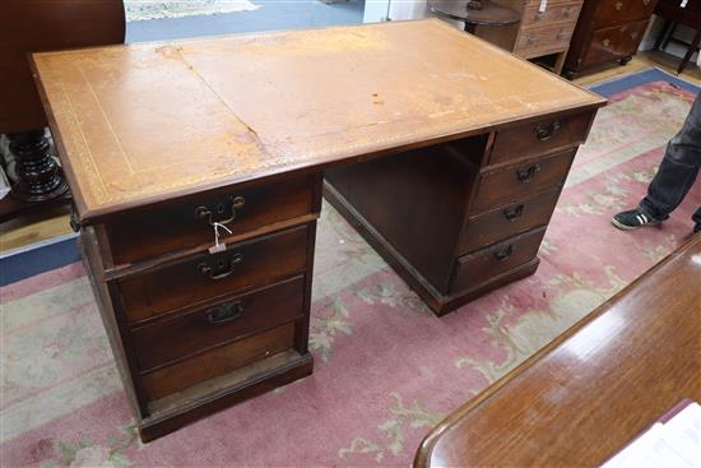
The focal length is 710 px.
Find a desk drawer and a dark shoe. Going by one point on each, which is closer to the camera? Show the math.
Desk drawer: pixel (199, 216), depth ≈ 160.1 cm
Dark shoe: pixel (632, 219), depth ≈ 290.0 cm
Comparison: 160.1 < 290.0
Closer: desk drawer
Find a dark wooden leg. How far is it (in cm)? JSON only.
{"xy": [35, 167], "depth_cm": 251.6}
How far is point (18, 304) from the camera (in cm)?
222.7
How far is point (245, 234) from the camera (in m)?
1.694
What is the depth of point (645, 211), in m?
2.918
